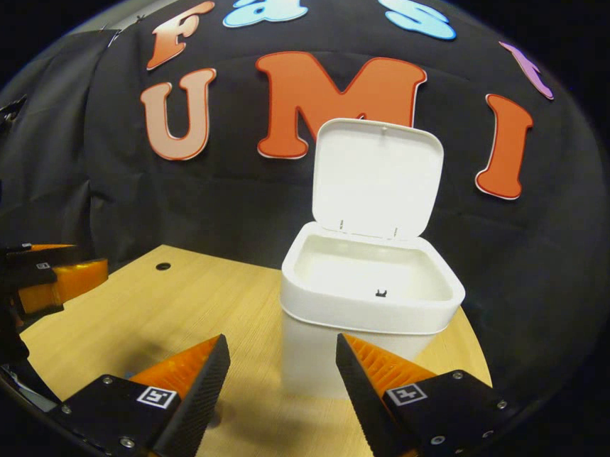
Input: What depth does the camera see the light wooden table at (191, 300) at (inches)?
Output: 18.0 inches.
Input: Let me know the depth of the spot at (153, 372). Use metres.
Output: 0.074 metres.
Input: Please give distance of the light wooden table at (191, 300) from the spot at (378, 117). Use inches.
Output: 24.2 inches.
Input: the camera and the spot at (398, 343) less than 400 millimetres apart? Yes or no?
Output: Yes.
